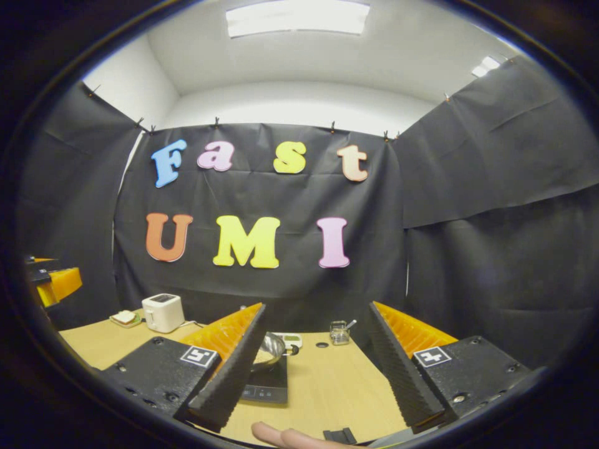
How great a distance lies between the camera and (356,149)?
4.164 feet

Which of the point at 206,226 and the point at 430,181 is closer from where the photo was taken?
the point at 430,181

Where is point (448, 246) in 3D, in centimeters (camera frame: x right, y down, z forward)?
(68.5, 11.0, 73.8)

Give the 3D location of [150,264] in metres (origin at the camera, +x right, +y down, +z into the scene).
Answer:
(-0.924, 0.268, 0.956)

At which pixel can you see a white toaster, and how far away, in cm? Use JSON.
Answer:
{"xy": [163, 311], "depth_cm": 63.3}

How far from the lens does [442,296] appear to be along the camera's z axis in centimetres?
70.8

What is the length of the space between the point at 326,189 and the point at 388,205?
1.321 ft

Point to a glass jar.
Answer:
(340, 332)

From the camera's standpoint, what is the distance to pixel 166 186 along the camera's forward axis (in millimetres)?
1089

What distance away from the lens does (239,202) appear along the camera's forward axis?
1139 mm

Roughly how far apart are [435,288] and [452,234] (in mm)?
315

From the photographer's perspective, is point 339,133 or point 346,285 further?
point 339,133

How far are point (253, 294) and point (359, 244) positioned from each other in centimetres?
67.5

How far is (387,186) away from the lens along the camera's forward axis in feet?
3.867

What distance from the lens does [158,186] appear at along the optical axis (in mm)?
1075

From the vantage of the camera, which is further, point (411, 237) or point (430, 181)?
point (411, 237)

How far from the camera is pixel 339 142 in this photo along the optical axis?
4.258ft

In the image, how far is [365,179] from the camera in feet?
3.954

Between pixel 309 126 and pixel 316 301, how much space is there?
134.7cm
